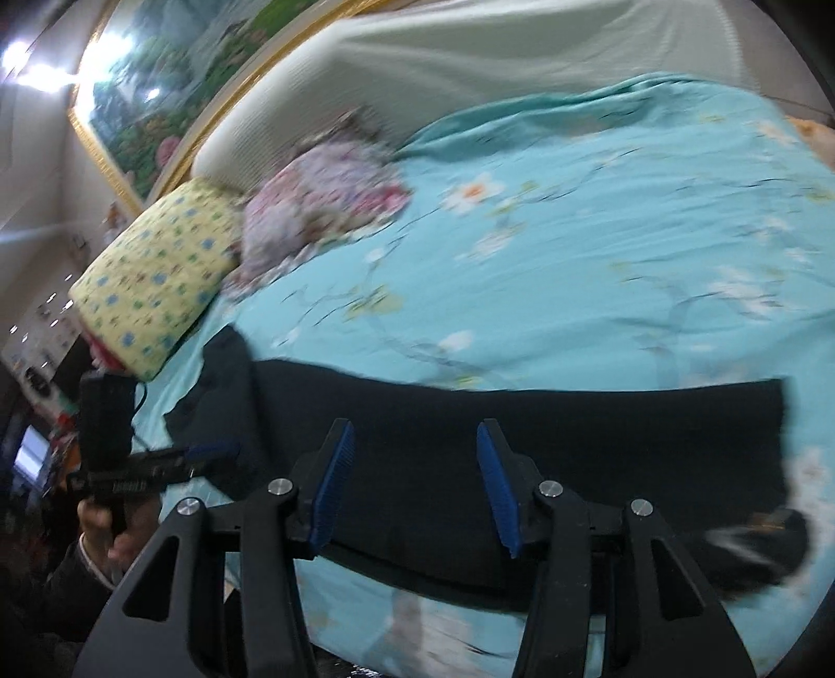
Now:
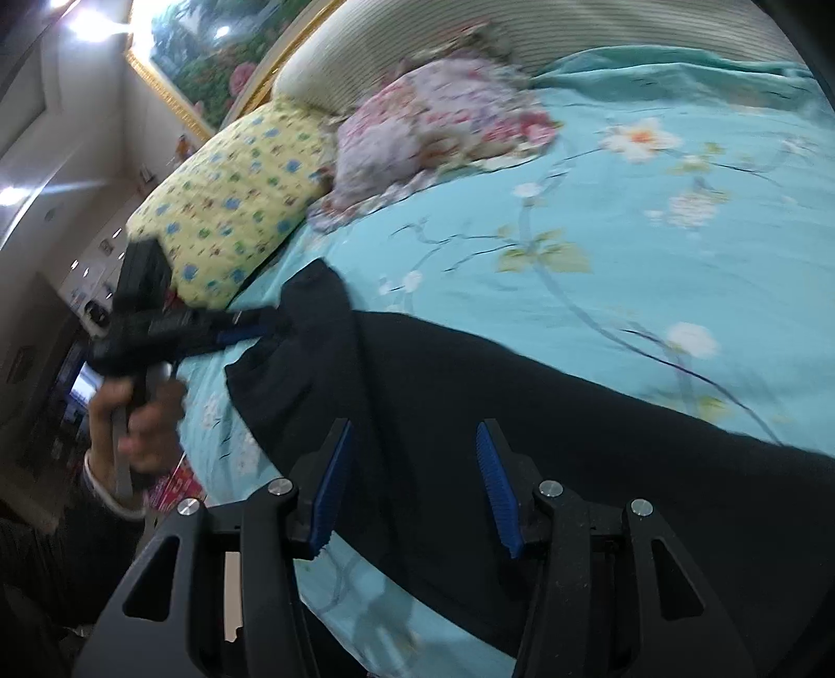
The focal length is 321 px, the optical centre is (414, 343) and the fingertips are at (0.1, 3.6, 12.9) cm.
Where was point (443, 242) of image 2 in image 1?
[315, 303]
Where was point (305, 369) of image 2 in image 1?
[221, 406]
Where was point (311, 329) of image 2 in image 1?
[223, 379]
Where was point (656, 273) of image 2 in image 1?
[447, 301]
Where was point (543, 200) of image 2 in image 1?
[384, 261]
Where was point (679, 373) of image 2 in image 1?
[441, 366]
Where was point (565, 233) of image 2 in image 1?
[392, 285]
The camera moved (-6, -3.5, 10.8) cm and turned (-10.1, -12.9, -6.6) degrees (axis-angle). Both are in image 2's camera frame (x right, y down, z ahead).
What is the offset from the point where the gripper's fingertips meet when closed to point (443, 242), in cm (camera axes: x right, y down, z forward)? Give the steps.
In image 1: (315, 303)
Lens distortion: too large to triangulate
Depth by eye: about 32.9 cm
Right of the camera: about 3.1 cm
Down from the camera: about -10.7 cm
Offset = (right, down, depth) - fingertips = (3.1, -10.7, 32.9) - (0.1, 3.6, 12.9) = (3.0, -14.3, 20.0) cm
Would the fingertips close on that exact spot? no
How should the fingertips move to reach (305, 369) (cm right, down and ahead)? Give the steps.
In image 1: (221, 406)
Lens distortion: too large to triangulate
Depth by eye: about 29.5 cm
Right of the camera: about -10.4 cm
Down from the camera: about 2.5 cm
Offset = (right, down, depth) - fingertips = (-10.4, 2.5, 29.5) - (0.1, 3.6, 12.9) = (-10.5, -1.1, 16.6) cm
Would the fingertips close on that exact spot? no
